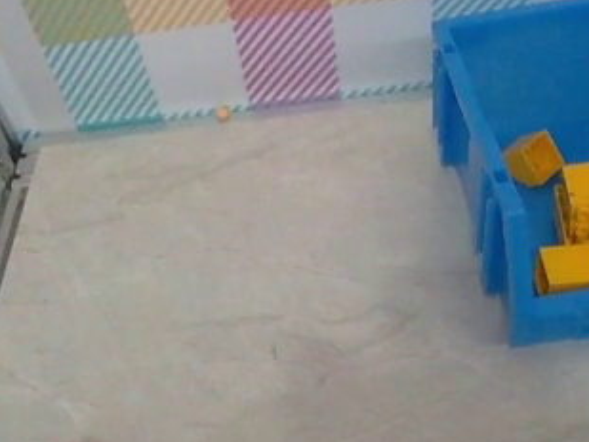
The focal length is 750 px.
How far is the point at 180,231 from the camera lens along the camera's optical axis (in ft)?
2.01

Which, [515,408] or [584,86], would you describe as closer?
[515,408]

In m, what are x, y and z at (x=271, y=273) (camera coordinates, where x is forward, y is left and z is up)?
(0.570, 0.017, -0.041)

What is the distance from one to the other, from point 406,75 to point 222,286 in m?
0.29

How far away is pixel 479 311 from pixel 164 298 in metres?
0.23

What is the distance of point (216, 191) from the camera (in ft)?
2.10

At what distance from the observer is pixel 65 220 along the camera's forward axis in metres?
0.64

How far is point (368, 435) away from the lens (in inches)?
18.37

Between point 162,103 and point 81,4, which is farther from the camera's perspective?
point 162,103

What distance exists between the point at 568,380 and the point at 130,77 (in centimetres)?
47.0

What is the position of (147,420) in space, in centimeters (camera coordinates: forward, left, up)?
(49.6, 9.9, -13.5)

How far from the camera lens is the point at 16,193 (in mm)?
697

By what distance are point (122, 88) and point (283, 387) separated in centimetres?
35.9

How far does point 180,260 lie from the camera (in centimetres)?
59.2

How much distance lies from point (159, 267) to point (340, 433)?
8.13 inches

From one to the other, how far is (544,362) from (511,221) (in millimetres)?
113

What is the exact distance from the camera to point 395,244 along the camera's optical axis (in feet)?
1.88

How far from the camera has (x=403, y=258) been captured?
56.3 cm

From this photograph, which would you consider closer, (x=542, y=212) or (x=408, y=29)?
(x=542, y=212)

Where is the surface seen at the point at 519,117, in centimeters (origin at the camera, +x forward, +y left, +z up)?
(62.6, -18.6, 8.5)

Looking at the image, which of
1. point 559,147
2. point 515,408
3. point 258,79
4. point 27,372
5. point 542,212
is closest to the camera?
point 515,408

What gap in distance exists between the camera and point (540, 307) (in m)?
0.45

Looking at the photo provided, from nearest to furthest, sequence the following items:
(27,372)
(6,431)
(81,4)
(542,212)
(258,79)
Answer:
1. (6,431)
2. (27,372)
3. (542,212)
4. (81,4)
5. (258,79)
